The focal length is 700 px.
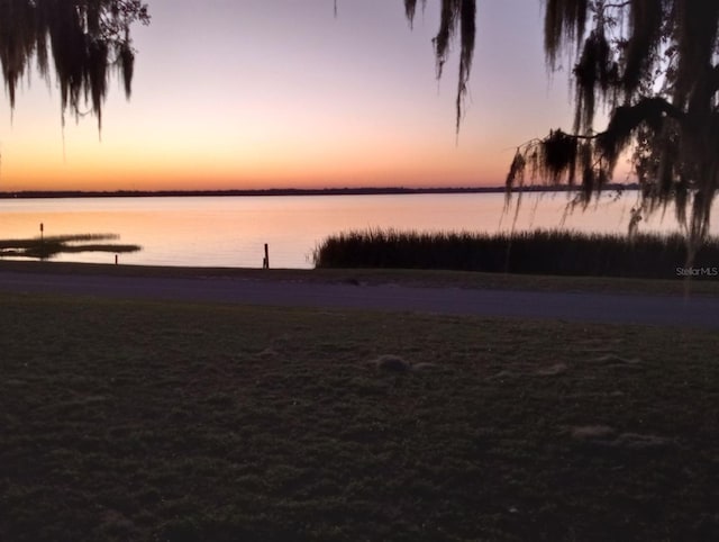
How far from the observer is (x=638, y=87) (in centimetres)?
596

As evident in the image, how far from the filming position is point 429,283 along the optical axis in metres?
17.1

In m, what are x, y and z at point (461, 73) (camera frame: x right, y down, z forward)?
(0.89, -1.73, 6.17)

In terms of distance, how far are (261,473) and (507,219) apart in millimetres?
52926

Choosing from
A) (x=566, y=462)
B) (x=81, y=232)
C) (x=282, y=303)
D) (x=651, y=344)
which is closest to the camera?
(x=566, y=462)

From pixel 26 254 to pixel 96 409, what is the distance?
121 feet

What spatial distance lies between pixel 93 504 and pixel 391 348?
4.41 metres

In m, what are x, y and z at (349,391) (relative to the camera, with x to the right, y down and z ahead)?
(-0.09, 1.09, 6.35)

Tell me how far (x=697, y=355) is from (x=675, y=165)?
2365 millimetres

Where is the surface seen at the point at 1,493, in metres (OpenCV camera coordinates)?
(-2.19, 1.36, 4.31)

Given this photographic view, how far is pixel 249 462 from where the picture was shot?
188 inches

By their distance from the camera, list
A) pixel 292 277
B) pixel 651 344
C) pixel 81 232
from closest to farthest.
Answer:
pixel 651 344
pixel 292 277
pixel 81 232

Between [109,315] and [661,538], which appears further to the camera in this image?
[109,315]

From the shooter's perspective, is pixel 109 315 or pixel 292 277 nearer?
pixel 109 315

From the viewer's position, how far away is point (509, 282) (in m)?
16.8

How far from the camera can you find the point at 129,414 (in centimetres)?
571

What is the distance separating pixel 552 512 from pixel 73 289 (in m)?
14.0

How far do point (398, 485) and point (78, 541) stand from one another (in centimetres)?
189

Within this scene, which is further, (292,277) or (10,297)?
(292,277)

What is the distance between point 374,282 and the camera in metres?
17.6

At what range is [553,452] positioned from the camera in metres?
4.96

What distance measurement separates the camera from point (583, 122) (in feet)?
20.0

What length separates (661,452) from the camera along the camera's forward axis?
4965 mm
